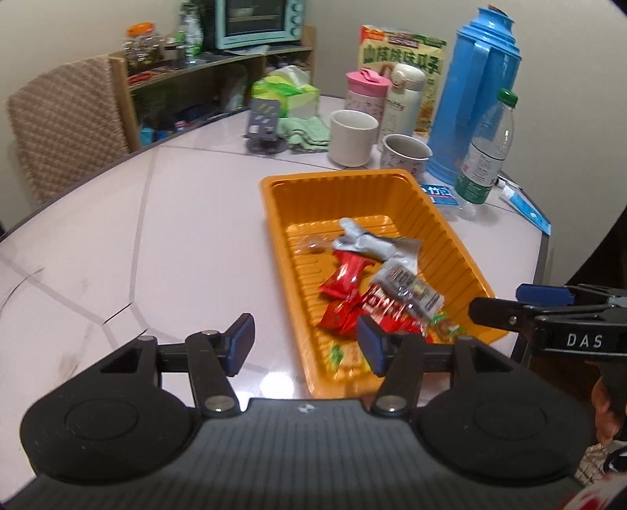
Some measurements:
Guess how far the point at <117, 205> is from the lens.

Approximately 41.7 centimeters.

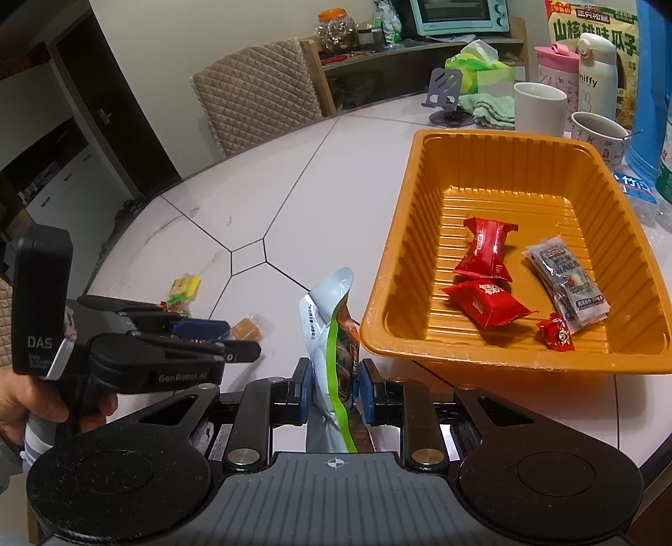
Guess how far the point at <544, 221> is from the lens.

Approximately 27.5 centimeters.

